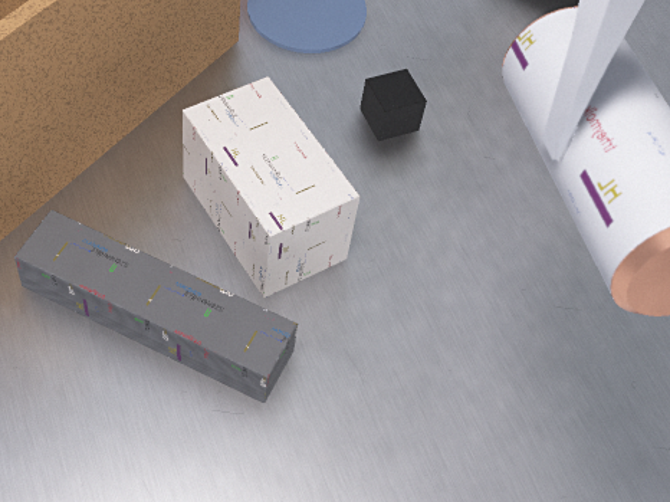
**Farther one, the cube located at (393, 104) or the box located at (157, 305)?**
the cube

**When you look at this photo, can you tell me which of the two, the coaster located at (306, 9) or point (157, 347), is positioned farther away from the camera that took it?**
the coaster located at (306, 9)

**How far into the scene is point (232, 141), counting from the camera?**
69.1 centimetres

**depth from camera for point (285, 186)**
67.5 centimetres

**point (626, 206) vs point (118, 48), which is further away**
point (118, 48)

**What depth would a depth sensor at the camera report for point (91, 315)?**
68.5 centimetres

**What distance separates point (16, 75) from the camera?**
62.6 centimetres

